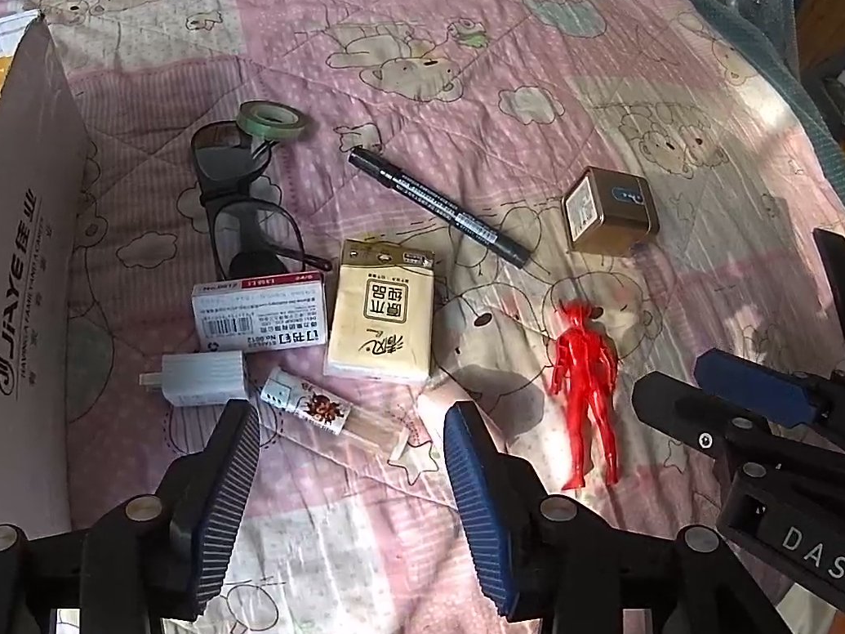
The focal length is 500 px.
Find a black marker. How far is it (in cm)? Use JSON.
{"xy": [361, 158], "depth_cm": 32.7}
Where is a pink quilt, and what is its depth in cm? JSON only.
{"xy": [502, 62], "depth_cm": 40.7}
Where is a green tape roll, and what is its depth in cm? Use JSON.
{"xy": [270, 121], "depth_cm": 32.3}
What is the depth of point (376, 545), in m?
0.236
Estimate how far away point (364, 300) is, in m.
0.269
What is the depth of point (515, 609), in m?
0.064
